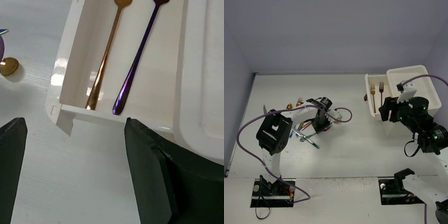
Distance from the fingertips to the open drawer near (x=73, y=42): 5in.
